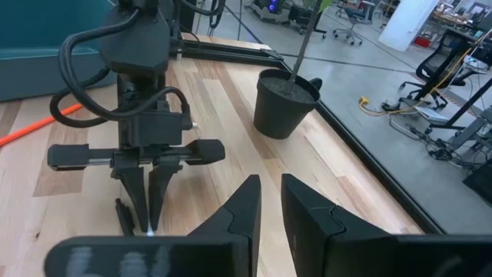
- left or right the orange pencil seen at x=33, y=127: Left.
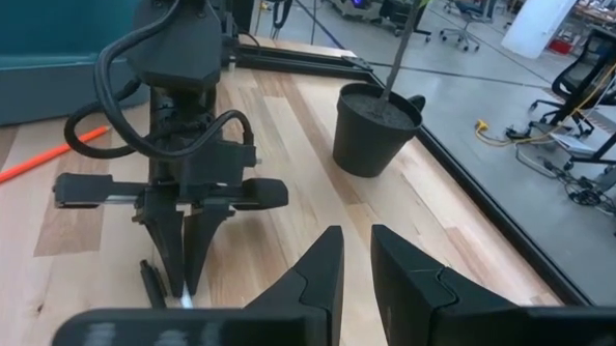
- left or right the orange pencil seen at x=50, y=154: Left.
